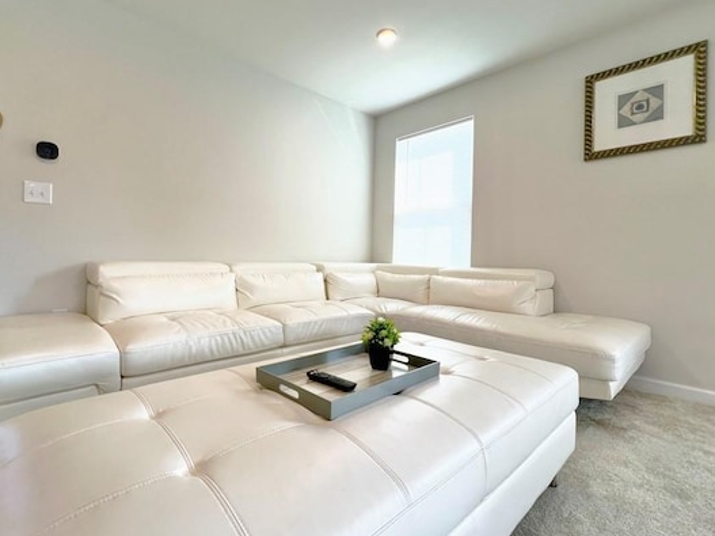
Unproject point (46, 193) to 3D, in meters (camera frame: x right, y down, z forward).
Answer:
(-1.93, -0.47, 2.00)

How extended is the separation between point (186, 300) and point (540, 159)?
9.50 feet

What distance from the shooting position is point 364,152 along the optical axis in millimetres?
3983

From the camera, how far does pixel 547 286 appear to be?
2687mm

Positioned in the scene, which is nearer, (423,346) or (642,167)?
(423,346)

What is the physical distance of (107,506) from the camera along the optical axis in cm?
56

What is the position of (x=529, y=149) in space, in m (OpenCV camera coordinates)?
(1.42, -0.99, 2.89)

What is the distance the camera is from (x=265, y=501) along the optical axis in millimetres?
605

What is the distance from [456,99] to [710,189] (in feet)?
6.55

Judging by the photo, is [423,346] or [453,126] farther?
[453,126]

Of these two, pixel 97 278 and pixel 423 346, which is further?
pixel 97 278

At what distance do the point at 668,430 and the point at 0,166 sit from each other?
12.8 feet

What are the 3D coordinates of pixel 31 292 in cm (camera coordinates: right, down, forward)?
(-199, 14, 199)

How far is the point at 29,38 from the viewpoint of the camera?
189 centimetres

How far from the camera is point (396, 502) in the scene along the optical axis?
2.23ft

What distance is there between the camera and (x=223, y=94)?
2.74 m

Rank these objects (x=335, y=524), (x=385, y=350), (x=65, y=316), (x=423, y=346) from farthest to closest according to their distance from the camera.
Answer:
(x=65, y=316), (x=423, y=346), (x=385, y=350), (x=335, y=524)

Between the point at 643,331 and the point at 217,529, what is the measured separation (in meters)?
2.51

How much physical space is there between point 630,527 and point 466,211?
100 inches

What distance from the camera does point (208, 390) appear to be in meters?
1.05

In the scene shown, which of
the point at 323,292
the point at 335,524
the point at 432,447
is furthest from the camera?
the point at 323,292

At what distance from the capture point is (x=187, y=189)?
8.55 ft

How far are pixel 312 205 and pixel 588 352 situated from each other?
2.58 m
